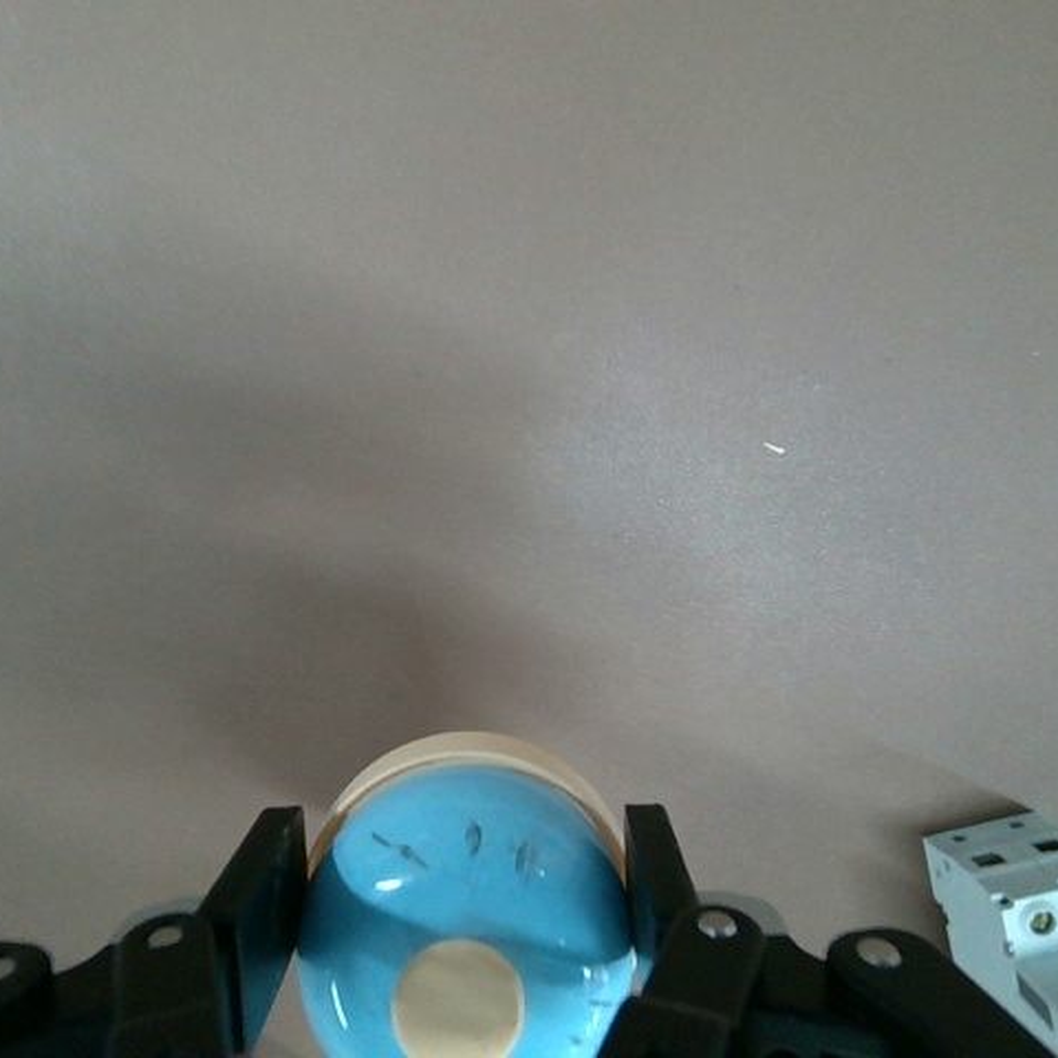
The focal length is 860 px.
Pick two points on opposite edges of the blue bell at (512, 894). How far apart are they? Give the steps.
Physical size ~ 5.3 cm
Endpoints: (309, 894), (624, 894)
Size in the image = 624 - 309 = 315 px
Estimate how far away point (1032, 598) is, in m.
0.251
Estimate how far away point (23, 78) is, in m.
0.233
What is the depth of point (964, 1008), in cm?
9.4
